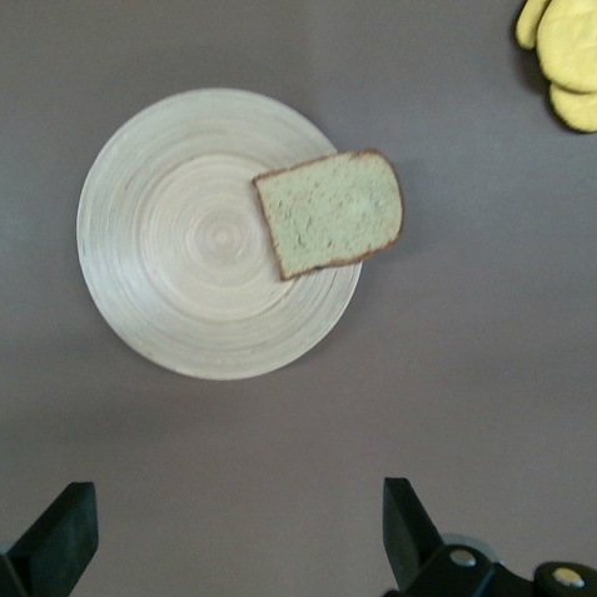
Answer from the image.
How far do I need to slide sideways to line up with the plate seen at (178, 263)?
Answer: 9.6 cm to the left
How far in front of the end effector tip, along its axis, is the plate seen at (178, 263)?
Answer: 38.7 cm
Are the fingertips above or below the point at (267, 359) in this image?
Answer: Below
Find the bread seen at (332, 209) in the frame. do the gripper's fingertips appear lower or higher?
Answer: Lower
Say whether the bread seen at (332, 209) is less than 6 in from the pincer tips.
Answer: No
